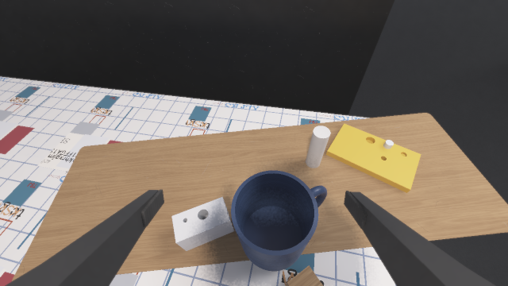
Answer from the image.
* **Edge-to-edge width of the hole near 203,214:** 0.013 m
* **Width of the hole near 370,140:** 0.015 m
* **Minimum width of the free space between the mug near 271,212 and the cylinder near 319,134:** 0.067 m
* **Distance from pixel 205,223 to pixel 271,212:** 0.094 m
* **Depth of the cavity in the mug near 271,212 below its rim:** 0.090 m
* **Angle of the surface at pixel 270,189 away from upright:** 1 degree
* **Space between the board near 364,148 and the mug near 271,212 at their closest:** 0.100 m
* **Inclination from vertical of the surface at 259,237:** 90 degrees
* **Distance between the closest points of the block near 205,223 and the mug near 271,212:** 0.009 m
